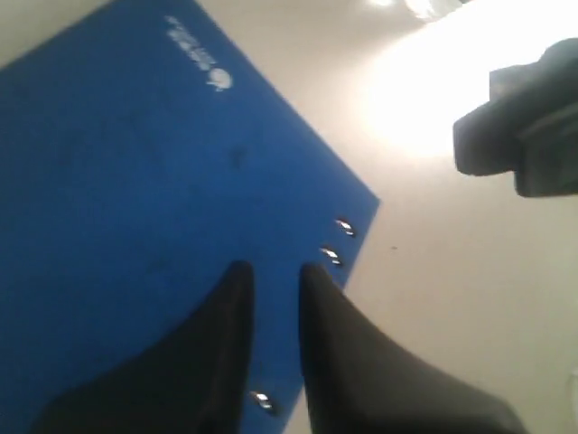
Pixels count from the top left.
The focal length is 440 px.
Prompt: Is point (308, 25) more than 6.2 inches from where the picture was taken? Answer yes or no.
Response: yes

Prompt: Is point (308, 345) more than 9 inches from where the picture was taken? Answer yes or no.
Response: no

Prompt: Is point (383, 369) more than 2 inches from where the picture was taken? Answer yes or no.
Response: yes

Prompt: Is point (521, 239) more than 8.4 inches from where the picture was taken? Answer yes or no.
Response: yes

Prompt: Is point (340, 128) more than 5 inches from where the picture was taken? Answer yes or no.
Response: yes

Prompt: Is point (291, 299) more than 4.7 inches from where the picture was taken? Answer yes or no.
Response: yes

